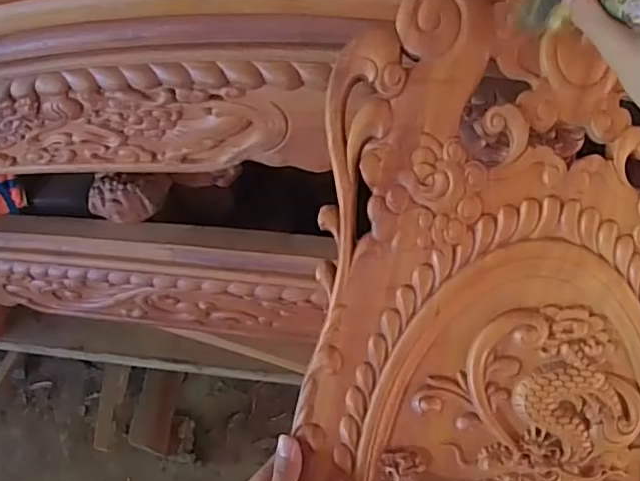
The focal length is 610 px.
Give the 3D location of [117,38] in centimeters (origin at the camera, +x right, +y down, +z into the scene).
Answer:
(-21.0, -20.1, 56.5)

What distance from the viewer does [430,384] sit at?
462mm

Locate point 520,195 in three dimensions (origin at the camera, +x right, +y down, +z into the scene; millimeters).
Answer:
(142, -35, 424)

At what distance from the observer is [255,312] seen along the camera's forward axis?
969mm

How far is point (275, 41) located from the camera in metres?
0.531

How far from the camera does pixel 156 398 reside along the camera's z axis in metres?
1.547

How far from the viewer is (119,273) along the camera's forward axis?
974mm

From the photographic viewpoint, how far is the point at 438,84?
425 mm

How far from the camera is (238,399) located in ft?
5.628

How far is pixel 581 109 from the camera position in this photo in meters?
0.411

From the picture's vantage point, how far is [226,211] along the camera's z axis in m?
1.042
